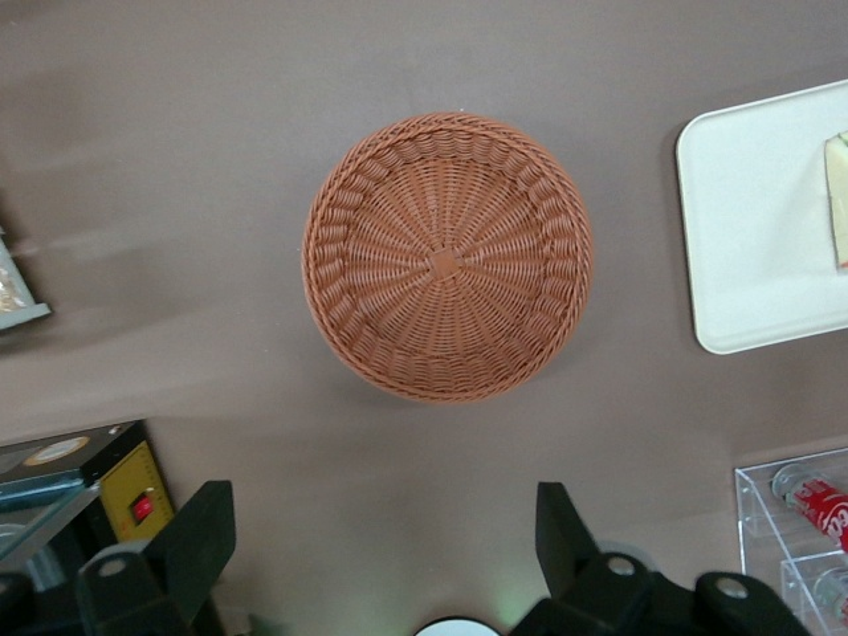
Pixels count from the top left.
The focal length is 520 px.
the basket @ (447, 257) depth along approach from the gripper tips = 40.9cm
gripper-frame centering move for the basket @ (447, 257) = 3.5cm right, then 5.8cm up
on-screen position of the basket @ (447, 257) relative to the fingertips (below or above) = above
